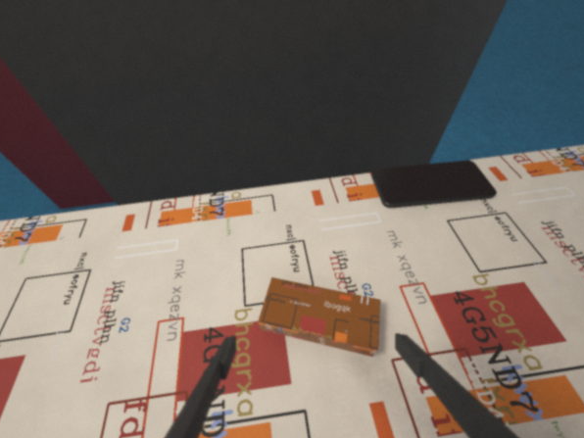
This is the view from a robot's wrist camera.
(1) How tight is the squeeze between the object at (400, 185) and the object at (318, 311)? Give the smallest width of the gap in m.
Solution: 0.14 m
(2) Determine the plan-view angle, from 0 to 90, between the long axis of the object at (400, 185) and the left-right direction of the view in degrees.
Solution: 6°
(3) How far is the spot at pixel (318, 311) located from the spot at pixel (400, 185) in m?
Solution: 0.21 m
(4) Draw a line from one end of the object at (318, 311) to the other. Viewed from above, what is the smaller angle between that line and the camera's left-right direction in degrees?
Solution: 13°
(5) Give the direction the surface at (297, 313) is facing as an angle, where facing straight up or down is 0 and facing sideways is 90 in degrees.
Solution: 0°
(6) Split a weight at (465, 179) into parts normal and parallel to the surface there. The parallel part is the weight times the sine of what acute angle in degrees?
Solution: 0°
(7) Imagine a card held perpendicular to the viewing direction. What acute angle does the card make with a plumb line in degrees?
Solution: 51°
